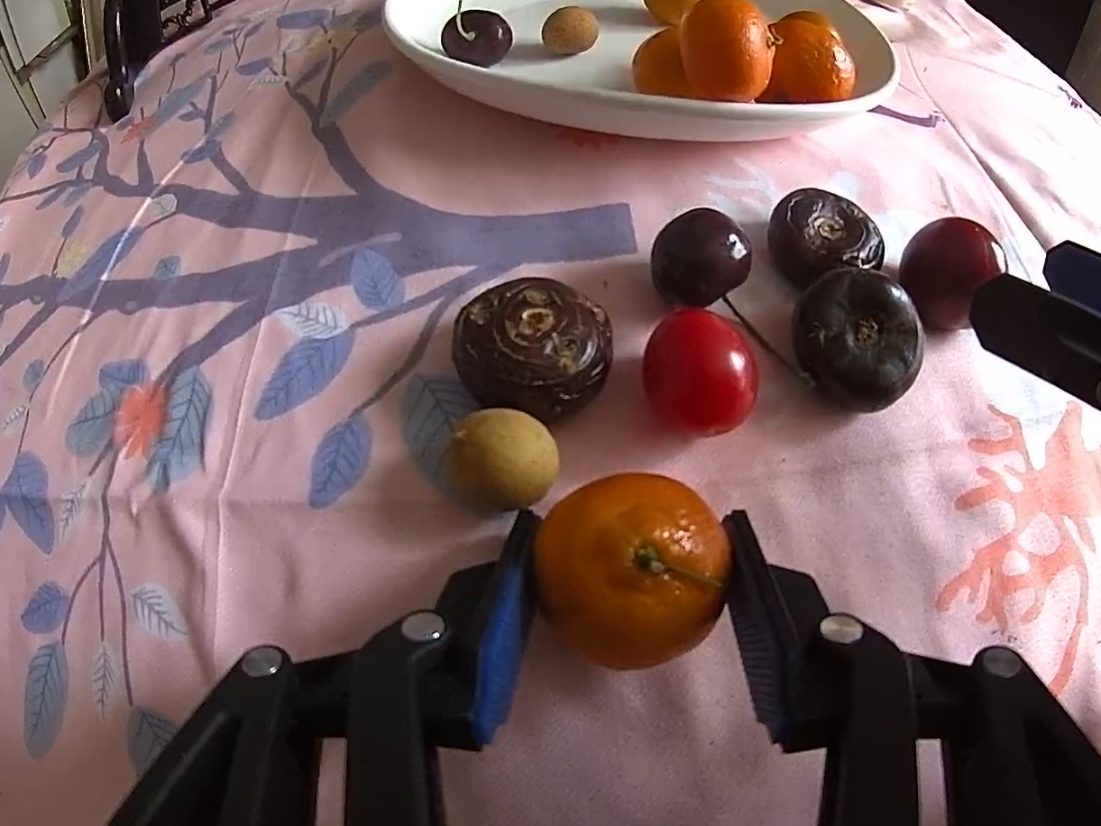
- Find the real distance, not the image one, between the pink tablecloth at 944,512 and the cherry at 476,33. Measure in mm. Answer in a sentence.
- Between the pink tablecloth at 944,512 and the cherry at 476,33, the distance is 249 millimetres.
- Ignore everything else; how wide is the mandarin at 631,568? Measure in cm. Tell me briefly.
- For the mandarin at 631,568, the width is 3.6 centimetres.
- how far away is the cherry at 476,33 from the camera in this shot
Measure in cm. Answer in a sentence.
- The cherry at 476,33 has a depth from the camera of 19.5 centimetres.
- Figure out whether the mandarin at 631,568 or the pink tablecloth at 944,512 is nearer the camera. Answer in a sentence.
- From the camera's viewpoint, the closer of the pink tablecloth at 944,512 and the mandarin at 631,568 is the mandarin.
